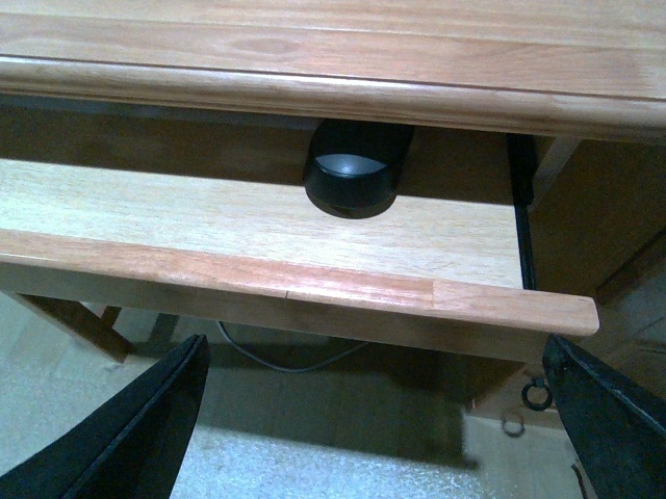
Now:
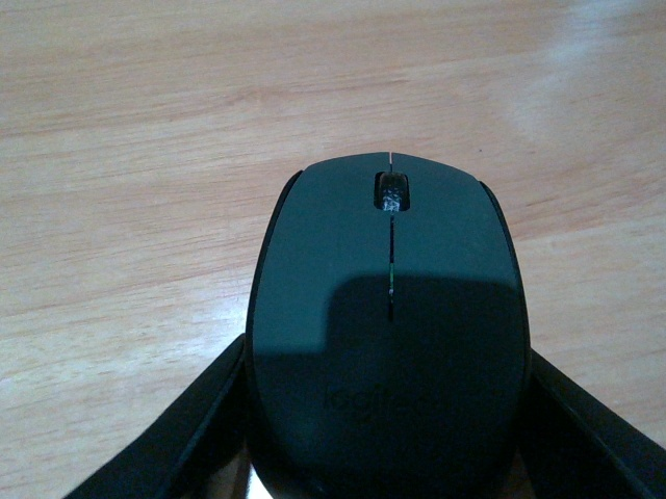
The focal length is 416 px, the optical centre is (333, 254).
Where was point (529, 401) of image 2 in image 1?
on the gripper
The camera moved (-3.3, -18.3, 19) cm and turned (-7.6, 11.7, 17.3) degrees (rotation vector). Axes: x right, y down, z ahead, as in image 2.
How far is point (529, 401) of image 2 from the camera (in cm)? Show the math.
In image 1: it moves with the camera, so can't triangulate
Depth by eye: about 8.5 cm
